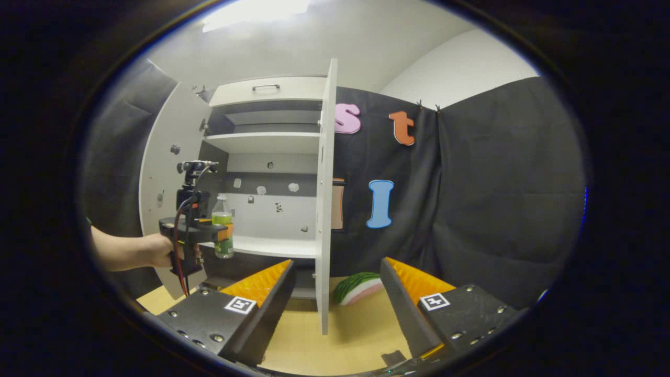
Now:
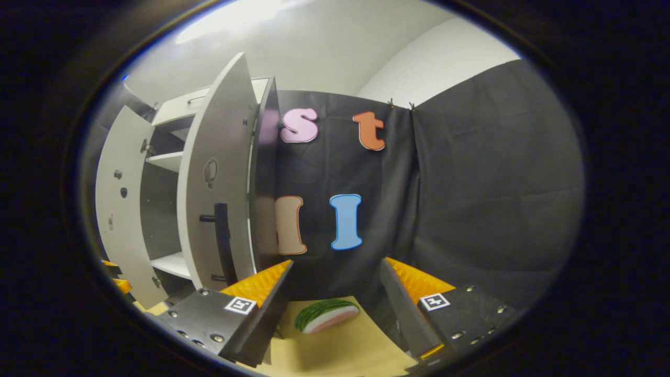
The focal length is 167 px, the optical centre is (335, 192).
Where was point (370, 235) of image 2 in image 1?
[398, 218]
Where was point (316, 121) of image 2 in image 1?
[359, 116]
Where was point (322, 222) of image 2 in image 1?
[360, 202]
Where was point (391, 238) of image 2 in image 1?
[415, 221]
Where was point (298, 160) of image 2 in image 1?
[344, 148]
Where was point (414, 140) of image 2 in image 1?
[438, 138]
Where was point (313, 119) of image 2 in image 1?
[356, 114]
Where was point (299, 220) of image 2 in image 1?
[342, 199]
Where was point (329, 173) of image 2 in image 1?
[369, 161]
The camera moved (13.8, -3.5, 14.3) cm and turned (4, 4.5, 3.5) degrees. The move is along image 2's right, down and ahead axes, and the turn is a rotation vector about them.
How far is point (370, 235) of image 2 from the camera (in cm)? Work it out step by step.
In image 1: (398, 218)
Lens distortion: too large to triangulate
Estimated depth ~ 83.2 cm
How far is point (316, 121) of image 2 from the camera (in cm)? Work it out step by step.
In image 1: (359, 116)
Lens distortion: too large to triangulate
Estimated depth ~ 80.5 cm
